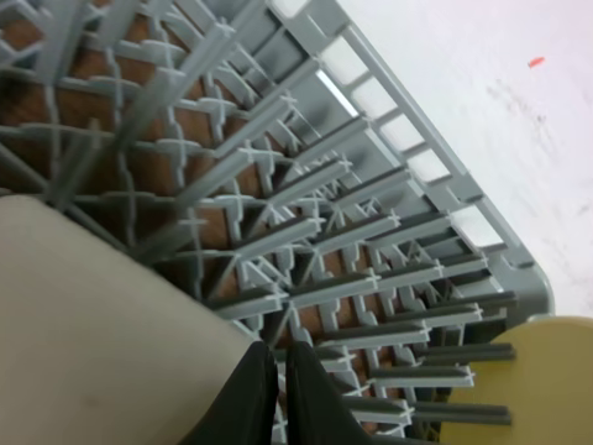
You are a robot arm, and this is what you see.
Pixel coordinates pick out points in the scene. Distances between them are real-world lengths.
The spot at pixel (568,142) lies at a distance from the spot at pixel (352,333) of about 29.1 cm.
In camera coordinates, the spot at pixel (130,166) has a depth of 24.3 cm.
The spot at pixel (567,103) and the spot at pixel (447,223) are 16.2 cm apart.
